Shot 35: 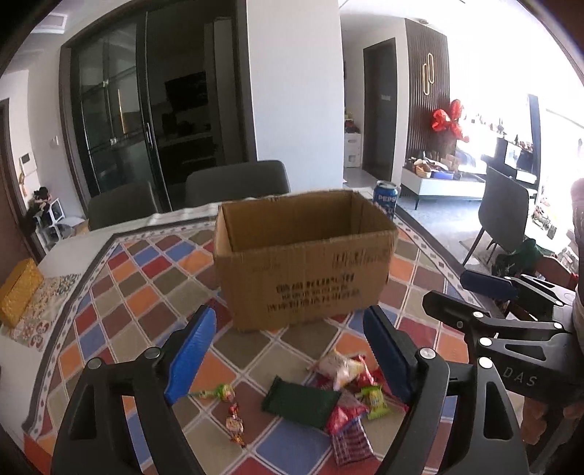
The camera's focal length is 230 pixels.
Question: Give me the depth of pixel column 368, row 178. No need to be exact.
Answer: The distance between the lens and pixel column 368, row 178 is 3.1m.

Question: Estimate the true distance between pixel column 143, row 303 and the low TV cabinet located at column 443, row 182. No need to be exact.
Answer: Measured in 3D, the distance from pixel column 143, row 303 to the low TV cabinet located at column 443, row 182 is 2.7m.

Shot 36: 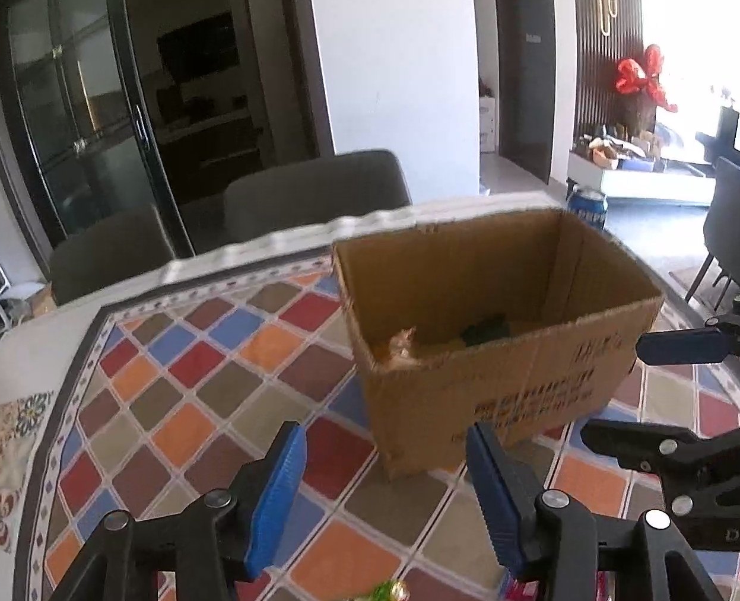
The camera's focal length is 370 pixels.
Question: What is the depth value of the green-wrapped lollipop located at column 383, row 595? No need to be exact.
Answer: The camera is separated from the green-wrapped lollipop located at column 383, row 595 by 0.2m.

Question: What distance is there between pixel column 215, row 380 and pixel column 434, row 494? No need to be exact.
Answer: Pixel column 434, row 494 lies at a distance from pixel column 215, row 380 of about 0.3m.

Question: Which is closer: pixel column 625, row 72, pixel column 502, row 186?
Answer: Between pixel column 502, row 186 and pixel column 625, row 72, the nearer to the camera turns out to be pixel column 625, row 72.

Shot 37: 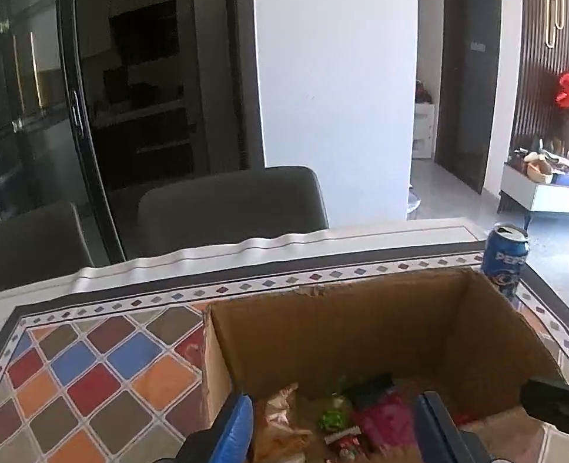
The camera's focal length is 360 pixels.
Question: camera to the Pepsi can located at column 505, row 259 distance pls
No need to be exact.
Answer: The camera is separated from the Pepsi can located at column 505, row 259 by 0.4m.

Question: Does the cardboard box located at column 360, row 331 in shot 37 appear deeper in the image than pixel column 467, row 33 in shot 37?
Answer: Nope

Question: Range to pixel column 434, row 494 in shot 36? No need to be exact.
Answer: The estimated depth of pixel column 434, row 494 in shot 36 from the camera is 0.3m.

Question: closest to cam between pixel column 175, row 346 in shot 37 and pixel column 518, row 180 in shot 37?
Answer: Pixel column 175, row 346 in shot 37 and pixel column 518, row 180 in shot 37 differ in depth, and the closer of them is pixel column 175, row 346 in shot 37.

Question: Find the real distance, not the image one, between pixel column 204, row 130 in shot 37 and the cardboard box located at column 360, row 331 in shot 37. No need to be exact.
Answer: The cardboard box located at column 360, row 331 in shot 37 lies at a distance from pixel column 204, row 130 in shot 37 of about 1.4m.

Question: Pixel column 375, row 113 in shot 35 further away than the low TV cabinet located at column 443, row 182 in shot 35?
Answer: Yep

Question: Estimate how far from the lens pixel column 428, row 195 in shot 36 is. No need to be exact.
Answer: The estimated depth of pixel column 428, row 195 in shot 36 from the camera is 1.5m.

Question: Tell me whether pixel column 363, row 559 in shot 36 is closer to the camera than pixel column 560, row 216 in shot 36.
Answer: Yep

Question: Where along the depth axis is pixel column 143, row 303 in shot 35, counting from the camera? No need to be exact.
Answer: In camera coordinates, pixel column 143, row 303 in shot 35 has a depth of 0.4m.

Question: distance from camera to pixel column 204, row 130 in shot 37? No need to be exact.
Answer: The z-distance from the camera to pixel column 204, row 130 in shot 37 is 1.6m.

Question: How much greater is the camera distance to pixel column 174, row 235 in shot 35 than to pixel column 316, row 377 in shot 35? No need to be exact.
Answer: Relative to pixel column 316, row 377 in shot 35, pixel column 174, row 235 in shot 35 is further back by 0.3m.

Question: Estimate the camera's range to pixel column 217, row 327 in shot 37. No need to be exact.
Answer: The camera is separated from pixel column 217, row 327 in shot 37 by 0.3m.

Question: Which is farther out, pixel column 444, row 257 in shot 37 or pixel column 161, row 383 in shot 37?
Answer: Comparing how far pixel column 444, row 257 in shot 37 and pixel column 161, row 383 in shot 37 are from the camera, the farther is pixel column 444, row 257 in shot 37.

